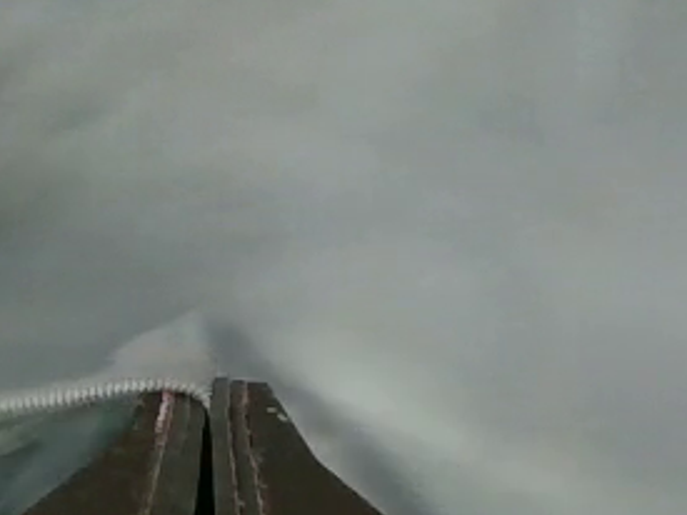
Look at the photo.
Depth to the surface at (x=663, y=253), please. Answer in mm.
198
Depth to the surface at (x=83, y=66), please. Answer in mm.
189
Depth to the surface at (x=316, y=433), please. Answer in mm.
196
Depth to the surface at (x=131, y=3), please. Answer in mm.
191
Depth to the surface at (x=543, y=311), please. Answer in mm.
201
